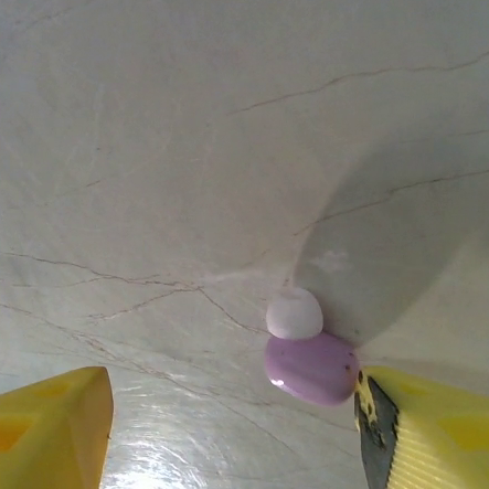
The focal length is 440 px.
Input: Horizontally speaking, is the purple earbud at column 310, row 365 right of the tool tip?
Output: Yes
